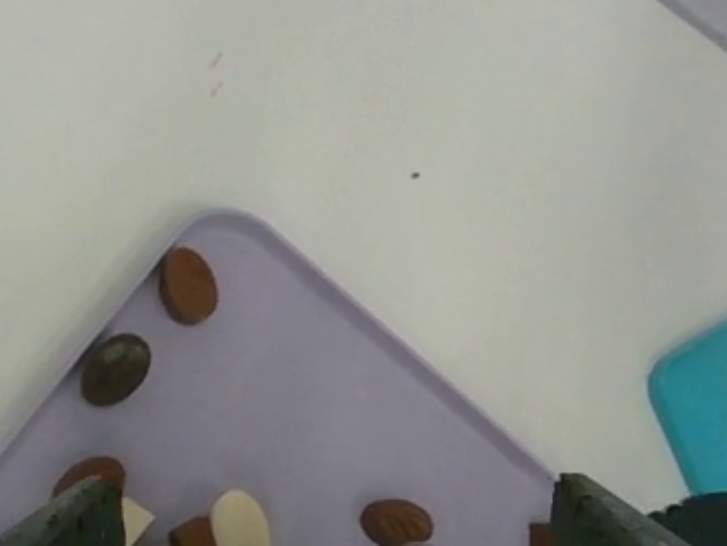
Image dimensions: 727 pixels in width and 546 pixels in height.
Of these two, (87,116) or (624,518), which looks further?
(87,116)

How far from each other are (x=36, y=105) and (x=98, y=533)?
0.36m

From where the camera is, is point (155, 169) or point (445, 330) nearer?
point (155, 169)

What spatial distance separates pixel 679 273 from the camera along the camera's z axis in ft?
2.09

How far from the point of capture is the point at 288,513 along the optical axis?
0.45m

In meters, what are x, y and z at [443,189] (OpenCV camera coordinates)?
(0.045, -0.047, 0.559)

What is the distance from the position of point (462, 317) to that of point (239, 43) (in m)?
0.19

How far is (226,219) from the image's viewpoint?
0.48 meters

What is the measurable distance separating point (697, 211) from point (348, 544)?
35.8cm

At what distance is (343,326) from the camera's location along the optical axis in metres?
0.50

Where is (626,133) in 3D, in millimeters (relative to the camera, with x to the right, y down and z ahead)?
(174, -91, 652)

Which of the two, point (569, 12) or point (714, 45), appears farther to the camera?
point (714, 45)

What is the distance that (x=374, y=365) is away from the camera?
19.62 inches

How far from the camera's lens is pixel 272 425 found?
1.506 feet

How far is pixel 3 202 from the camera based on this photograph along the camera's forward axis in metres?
0.43

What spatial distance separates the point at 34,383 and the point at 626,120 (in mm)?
429

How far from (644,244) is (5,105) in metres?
0.40

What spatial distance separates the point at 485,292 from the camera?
551 millimetres

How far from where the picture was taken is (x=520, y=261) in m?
0.57

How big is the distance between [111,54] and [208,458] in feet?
0.67

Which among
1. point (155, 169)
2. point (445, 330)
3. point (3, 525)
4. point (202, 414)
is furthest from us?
point (445, 330)

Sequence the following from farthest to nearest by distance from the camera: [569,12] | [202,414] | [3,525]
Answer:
[569,12]
[202,414]
[3,525]

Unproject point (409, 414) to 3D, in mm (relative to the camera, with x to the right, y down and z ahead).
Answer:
(24, 75, 499)
